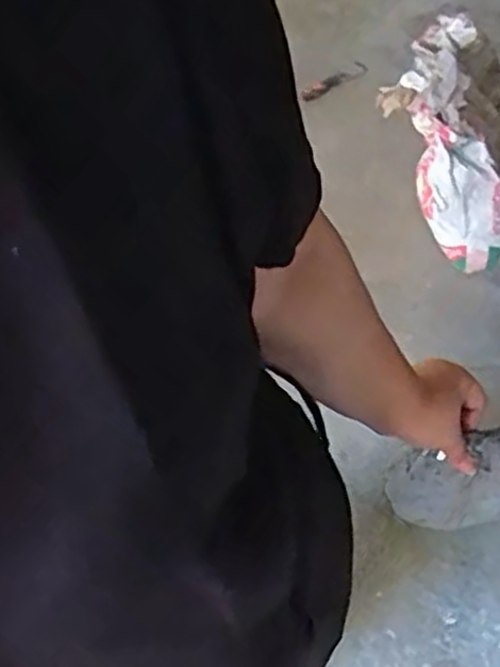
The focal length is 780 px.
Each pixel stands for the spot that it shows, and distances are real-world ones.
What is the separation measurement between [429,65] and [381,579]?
999 millimetres

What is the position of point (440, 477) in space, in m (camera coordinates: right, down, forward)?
(0.181, 0.136, 0.723)

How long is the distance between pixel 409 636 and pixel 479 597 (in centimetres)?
14.4

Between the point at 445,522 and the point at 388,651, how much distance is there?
67.5 cm

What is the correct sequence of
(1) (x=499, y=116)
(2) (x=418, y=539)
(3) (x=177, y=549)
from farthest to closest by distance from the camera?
(1) (x=499, y=116) → (2) (x=418, y=539) → (3) (x=177, y=549)

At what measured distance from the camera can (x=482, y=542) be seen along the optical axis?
1379 millimetres

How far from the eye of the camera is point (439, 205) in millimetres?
1702

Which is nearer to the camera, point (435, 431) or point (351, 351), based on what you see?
point (351, 351)

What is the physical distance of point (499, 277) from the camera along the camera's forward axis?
172.2 centimetres

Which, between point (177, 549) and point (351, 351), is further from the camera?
point (351, 351)

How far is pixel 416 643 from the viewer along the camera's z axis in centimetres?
130.4

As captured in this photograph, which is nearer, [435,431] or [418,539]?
[435,431]

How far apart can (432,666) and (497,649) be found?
0.378 ft

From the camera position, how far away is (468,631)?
1.31m

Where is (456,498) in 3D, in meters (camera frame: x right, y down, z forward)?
(0.196, 0.156, 0.721)

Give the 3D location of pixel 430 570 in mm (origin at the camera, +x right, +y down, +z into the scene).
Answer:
(326, 429, 1370)

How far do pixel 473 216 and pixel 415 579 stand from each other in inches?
30.48

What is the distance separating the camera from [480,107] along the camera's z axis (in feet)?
5.63

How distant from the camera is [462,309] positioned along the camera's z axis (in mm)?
1724

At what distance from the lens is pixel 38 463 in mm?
192

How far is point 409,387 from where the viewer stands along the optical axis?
57.1 centimetres

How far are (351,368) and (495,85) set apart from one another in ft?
4.48

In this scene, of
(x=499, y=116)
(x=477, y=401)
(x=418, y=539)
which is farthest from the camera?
(x=499, y=116)
